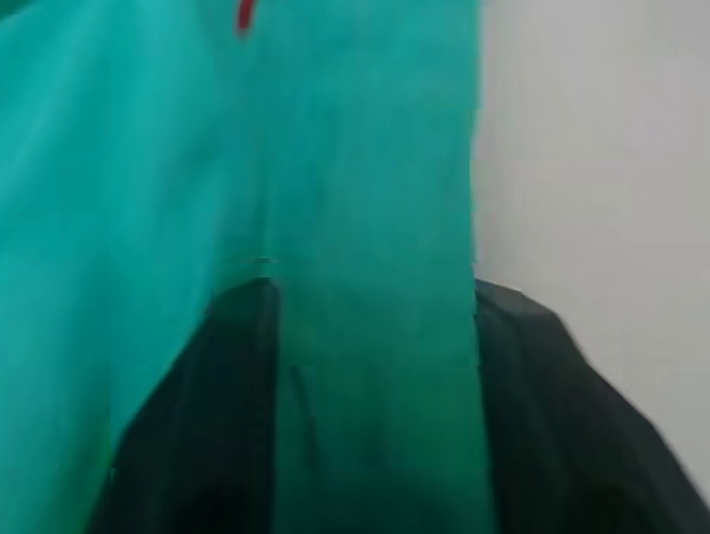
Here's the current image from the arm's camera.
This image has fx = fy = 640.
In this image, the depth of the point at (457, 517) is roughly 8 cm.
In this photo, of the point at (270, 533) and the point at (250, 207), the more distant one is the point at (250, 207).
The nearer to the camera, of the point at (457, 347) and the point at (681, 497), is the point at (681, 497).
The point at (457, 347) and the point at (250, 207) sit about 4 cm from each other.
Between the point at (633, 461) and the point at (332, 364), the one that lies farther from the camera is the point at (332, 364).
The point at (457, 517) lies at a distance from the point at (633, 461) of about 2 cm.
distance from the point at (681, 497) to the point at (332, 364) is roughly 4 cm
